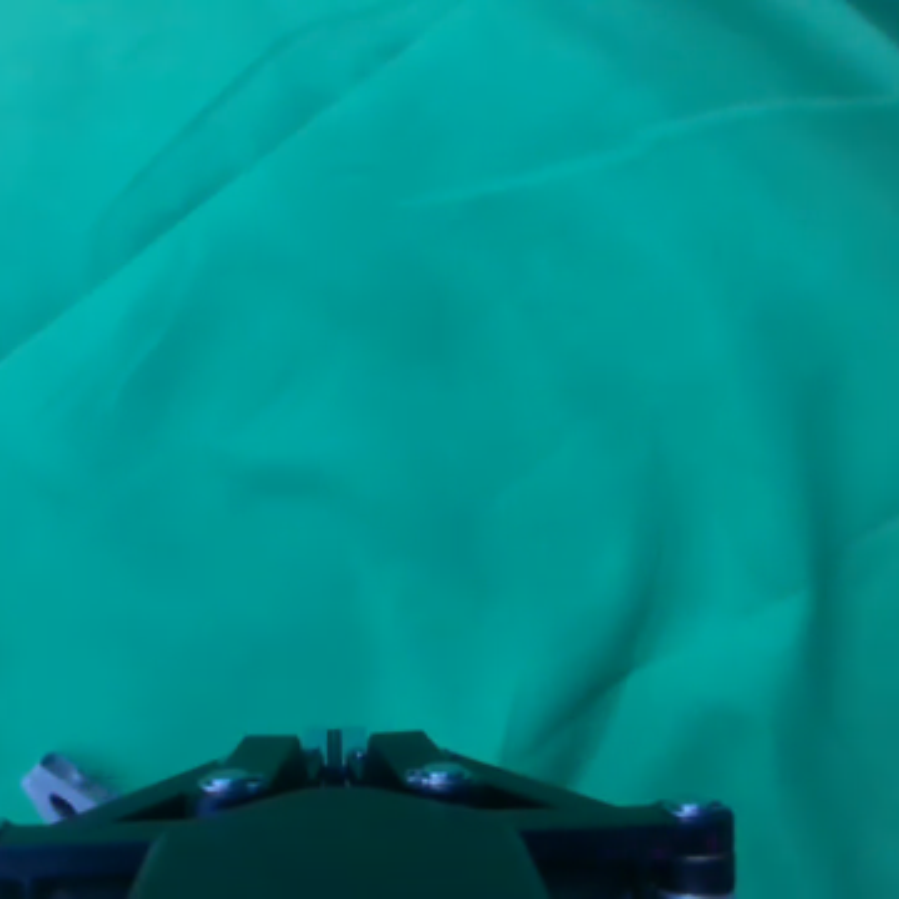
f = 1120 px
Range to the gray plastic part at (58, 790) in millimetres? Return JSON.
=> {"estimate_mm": 326}
